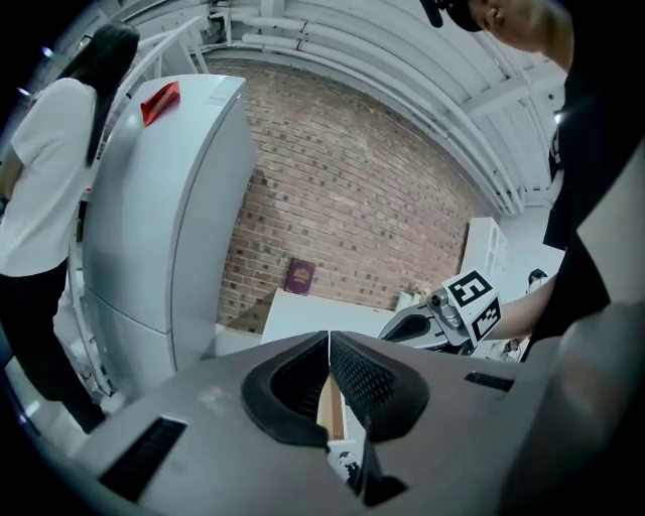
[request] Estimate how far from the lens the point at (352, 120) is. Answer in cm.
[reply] 97.7 cm.
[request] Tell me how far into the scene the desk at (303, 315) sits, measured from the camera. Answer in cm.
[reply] 71.6 cm.
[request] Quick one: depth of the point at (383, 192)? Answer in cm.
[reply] 110.7 cm.
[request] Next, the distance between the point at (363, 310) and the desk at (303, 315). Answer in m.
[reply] 0.511 m.
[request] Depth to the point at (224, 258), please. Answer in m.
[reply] 0.795 m.
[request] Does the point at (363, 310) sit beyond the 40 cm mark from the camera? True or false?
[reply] True.
